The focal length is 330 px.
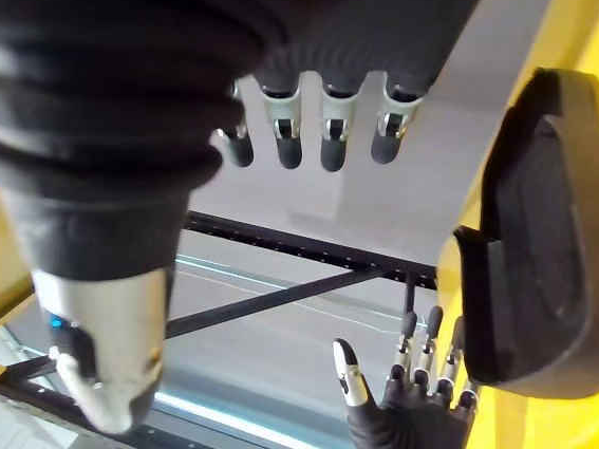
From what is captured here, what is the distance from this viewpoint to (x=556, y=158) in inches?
6.17

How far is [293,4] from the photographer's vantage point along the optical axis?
75 mm

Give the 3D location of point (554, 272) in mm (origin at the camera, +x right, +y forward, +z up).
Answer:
(105, 138, -20)

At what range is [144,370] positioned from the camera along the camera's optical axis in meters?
0.092

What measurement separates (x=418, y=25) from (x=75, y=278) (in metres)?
0.105

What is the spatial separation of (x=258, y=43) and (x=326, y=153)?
5.86 inches

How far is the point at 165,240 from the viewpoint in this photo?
65 millimetres

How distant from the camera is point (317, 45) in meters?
0.094

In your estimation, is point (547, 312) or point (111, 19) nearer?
point (111, 19)

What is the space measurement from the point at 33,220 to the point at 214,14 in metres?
0.053

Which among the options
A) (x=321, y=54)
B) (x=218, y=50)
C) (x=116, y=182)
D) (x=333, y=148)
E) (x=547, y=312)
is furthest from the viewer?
(x=333, y=148)

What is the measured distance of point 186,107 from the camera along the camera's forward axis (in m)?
0.048

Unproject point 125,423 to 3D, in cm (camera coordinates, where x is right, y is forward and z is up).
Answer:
(-5.0, 9.2, -5.7)

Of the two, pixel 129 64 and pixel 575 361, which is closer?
pixel 129 64

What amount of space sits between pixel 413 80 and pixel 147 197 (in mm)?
88

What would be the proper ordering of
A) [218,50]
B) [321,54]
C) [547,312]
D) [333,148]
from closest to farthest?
[218,50]
[321,54]
[547,312]
[333,148]

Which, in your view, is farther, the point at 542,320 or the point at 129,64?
the point at 542,320

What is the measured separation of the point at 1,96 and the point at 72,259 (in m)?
0.032

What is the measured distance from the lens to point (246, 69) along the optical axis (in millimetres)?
66

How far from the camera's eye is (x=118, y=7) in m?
0.060

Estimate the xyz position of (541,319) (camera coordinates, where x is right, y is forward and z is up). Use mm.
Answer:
(101, 138, -40)

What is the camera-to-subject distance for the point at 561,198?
145 millimetres

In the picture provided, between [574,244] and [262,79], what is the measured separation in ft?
0.435
